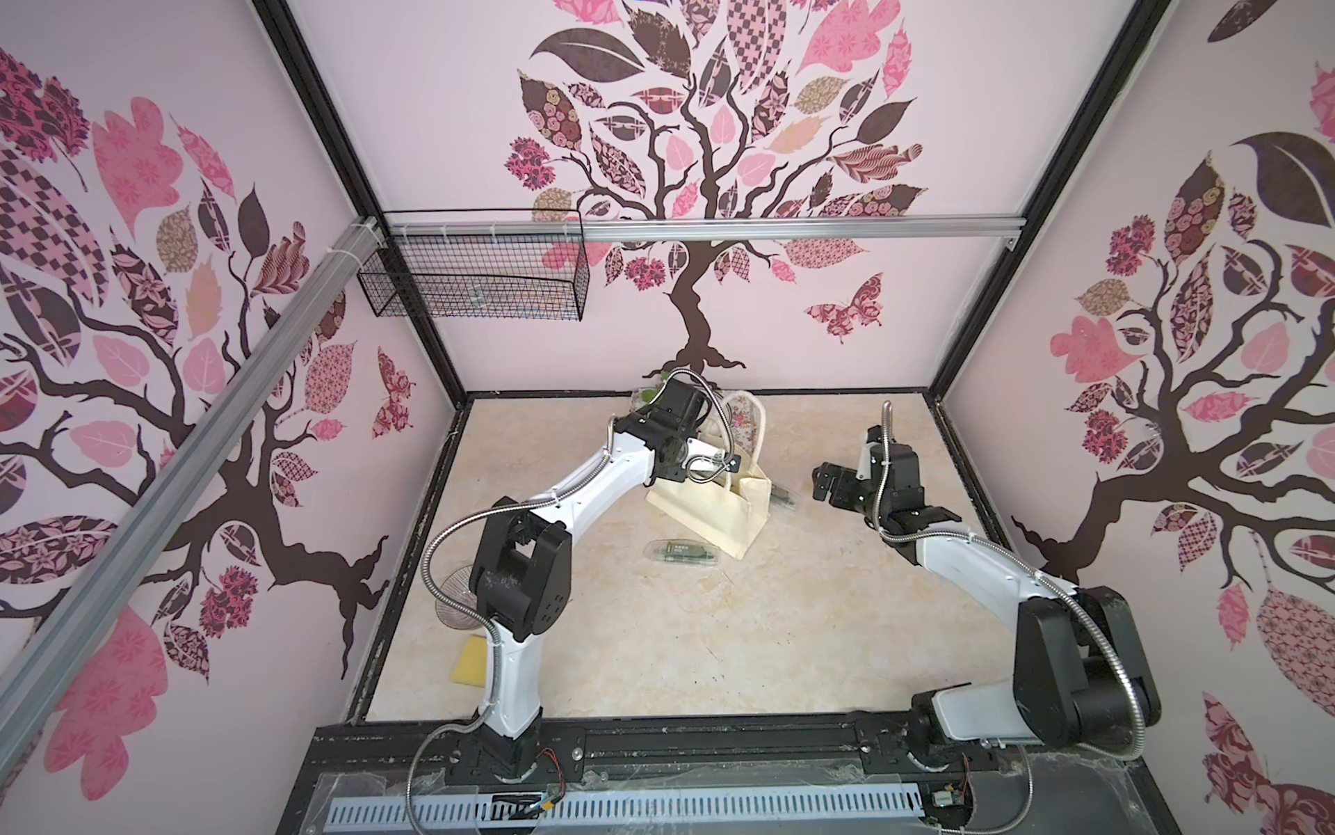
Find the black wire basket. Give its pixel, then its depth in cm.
(485, 255), 95.1 cm
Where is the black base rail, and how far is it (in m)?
(731, 754), 0.763 m
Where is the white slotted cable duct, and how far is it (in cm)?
(778, 797), 71.9 cm
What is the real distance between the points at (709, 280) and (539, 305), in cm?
37.0
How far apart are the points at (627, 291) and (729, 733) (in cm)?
84.4
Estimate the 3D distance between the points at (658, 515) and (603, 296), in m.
0.48
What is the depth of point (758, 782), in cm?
73.3
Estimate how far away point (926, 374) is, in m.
1.26
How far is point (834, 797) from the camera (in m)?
0.72
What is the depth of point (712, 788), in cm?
72.2
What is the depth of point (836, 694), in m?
0.81
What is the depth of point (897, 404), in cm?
121.8
